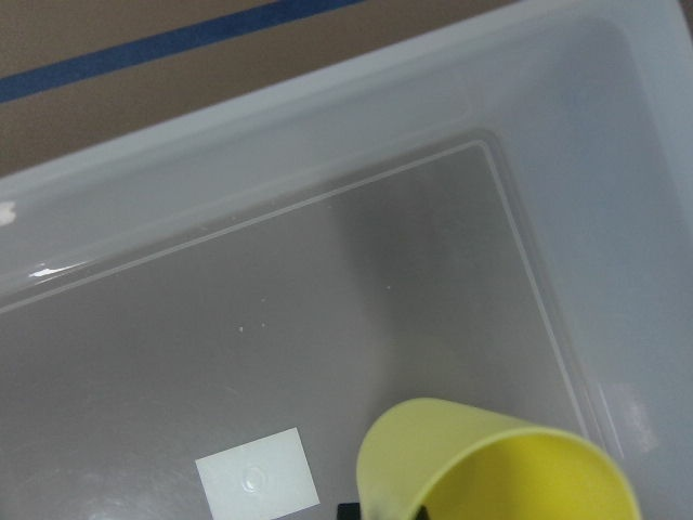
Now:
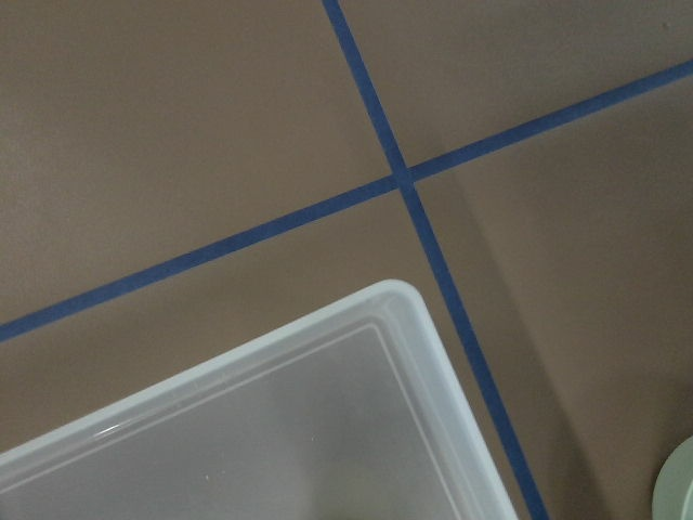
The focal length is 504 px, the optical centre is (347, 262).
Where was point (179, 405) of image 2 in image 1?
[205, 230]
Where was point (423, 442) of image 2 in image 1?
[537, 302]
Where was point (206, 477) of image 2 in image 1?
[240, 329]
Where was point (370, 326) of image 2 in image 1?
[477, 144]
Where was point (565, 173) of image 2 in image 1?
out of view
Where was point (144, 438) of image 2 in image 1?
[154, 271]
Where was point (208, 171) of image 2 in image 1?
out of view
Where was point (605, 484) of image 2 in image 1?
out of view
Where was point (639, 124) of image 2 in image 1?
out of view
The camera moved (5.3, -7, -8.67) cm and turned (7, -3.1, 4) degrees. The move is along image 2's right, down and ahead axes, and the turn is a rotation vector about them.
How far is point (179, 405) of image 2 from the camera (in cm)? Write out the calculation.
Same point in image 1: (205, 230)
Lens distortion: small
Without the rotation = (205, 230) rotated by (-7, 3.1, -4) degrees = (234, 301)
Disparity in y = 301 - 405 = -104 px
Pixels from centre = 301 - 262 = 39 px
Depth = (focal length * move down - pixels from centre * move ahead) / disparity = (504 * (-7) - 39 * (-8.67)) / (-104) = (-3528 - (-338.13)) / (-104) = -3189.87 / (-104) = 30.7 cm
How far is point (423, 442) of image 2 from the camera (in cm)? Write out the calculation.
Same point in image 1: (537, 302)
Lens distortion: small
Without the rotation = (537, 302) rotated by (-7, 3.1, -4) degrees = (577, 352)
Disparity in x = 577 - 423 = 154 px
Pixels from centre = 577 - 347 = 230 px
Depth = (focal length * move right - pixels from centre * move ahead) / disparity = (504 * 5.3 - 230 * (-8.67)) / 154 = (2671.2 - (-1994.1)) / 154 = 4665.3 / 154 = 30.3 cm
